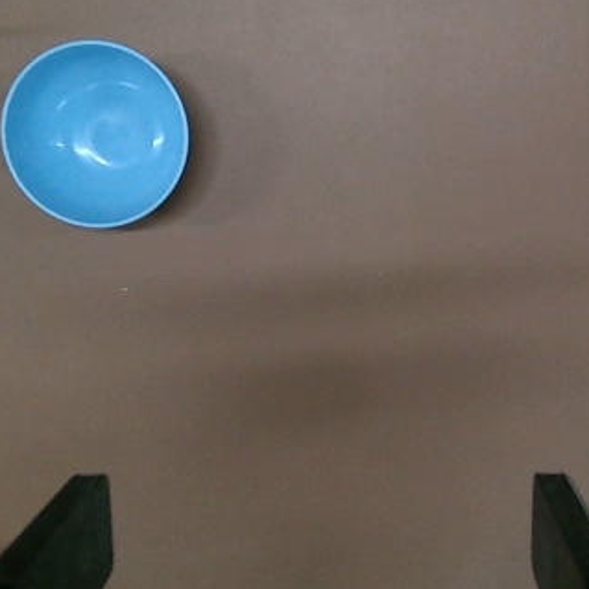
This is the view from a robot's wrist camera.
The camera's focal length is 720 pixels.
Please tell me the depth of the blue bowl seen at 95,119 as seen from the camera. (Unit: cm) 54.8 cm
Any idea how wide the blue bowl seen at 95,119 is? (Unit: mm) 131 mm
